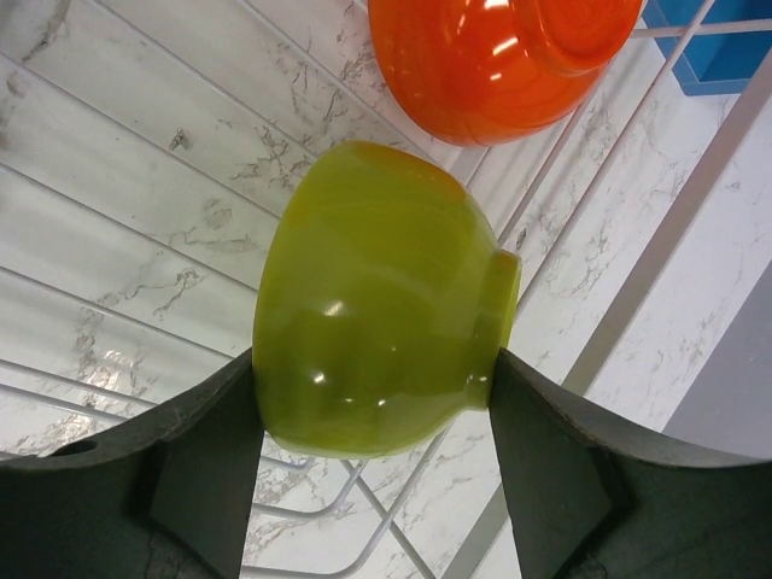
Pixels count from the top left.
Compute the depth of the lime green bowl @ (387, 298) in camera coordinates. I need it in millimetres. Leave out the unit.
118
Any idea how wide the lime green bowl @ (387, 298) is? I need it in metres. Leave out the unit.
0.070
